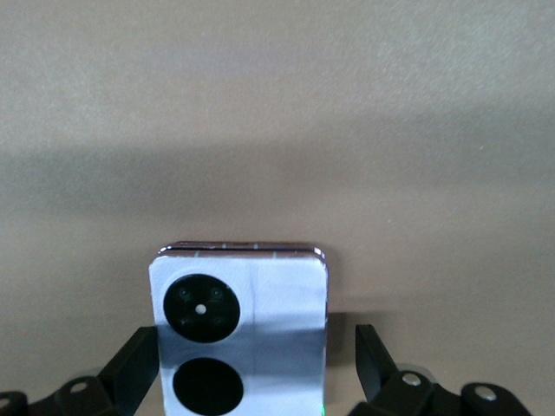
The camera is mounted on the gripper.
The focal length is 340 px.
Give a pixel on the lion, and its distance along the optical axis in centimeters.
I can't find the lion in this picture.
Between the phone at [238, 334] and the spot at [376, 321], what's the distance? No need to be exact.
The distance of the phone at [238, 334] from the spot at [376, 321] is about 6 centimeters.
